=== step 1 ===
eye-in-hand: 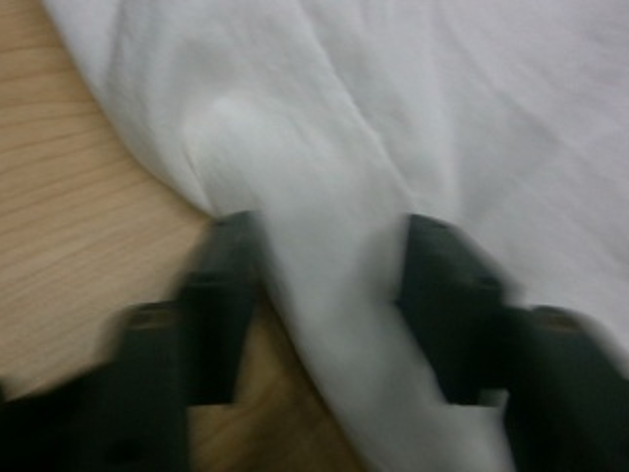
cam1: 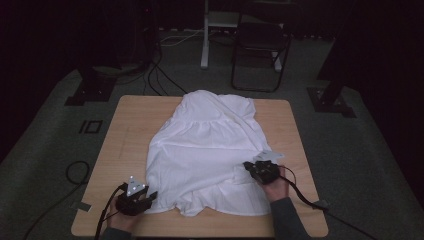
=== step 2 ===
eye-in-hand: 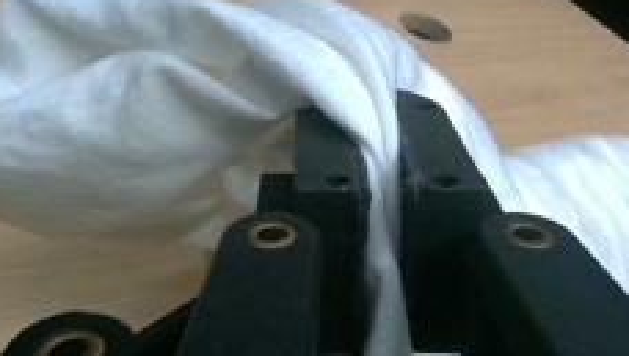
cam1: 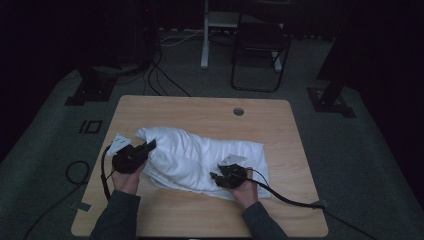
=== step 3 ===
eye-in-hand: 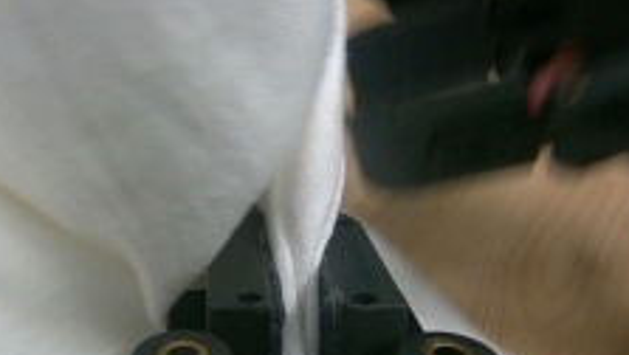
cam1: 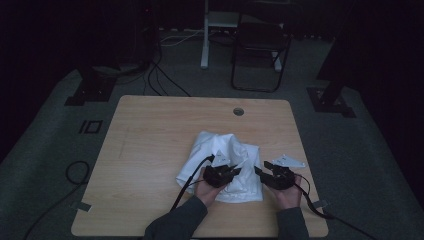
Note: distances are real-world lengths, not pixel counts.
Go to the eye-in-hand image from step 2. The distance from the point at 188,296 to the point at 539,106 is 330 millimeters.
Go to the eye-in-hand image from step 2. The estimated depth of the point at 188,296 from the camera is 268 millimeters.
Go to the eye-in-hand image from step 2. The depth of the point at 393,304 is 85 millimeters.
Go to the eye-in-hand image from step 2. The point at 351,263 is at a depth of 82 millimeters.
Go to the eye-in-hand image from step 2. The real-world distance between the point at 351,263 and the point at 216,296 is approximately 24 millimeters.
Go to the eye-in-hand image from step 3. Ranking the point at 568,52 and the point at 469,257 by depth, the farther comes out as the point at 469,257.
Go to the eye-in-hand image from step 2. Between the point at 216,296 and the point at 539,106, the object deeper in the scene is the point at 539,106.
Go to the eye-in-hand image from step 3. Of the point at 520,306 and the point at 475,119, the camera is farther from the point at 520,306.
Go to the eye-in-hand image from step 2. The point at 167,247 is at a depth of 282 millimeters.
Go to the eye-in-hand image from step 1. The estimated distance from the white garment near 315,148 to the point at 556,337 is 80 millimeters.
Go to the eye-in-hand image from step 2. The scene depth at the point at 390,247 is 88 millimeters.
